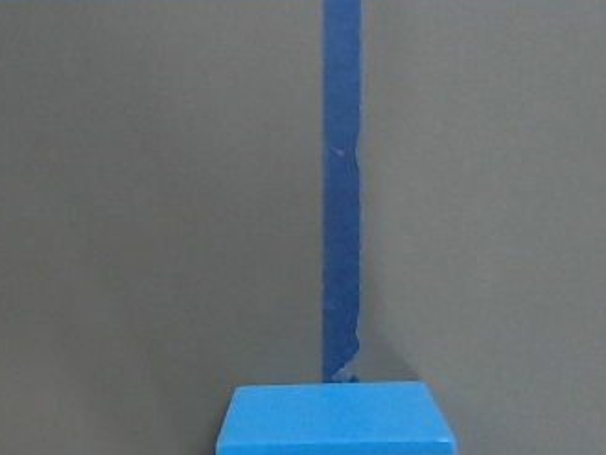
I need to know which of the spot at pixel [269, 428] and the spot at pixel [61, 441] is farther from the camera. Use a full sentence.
Between the spot at pixel [61, 441] and the spot at pixel [269, 428], the one that lies farther from the camera is the spot at pixel [61, 441].
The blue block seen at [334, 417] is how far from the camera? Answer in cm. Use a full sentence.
The z-distance from the camera to the blue block seen at [334, 417] is 19.6 centimetres.
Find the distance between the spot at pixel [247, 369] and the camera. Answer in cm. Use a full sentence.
Looking through the camera, the spot at pixel [247, 369] is about 22.9 centimetres away.
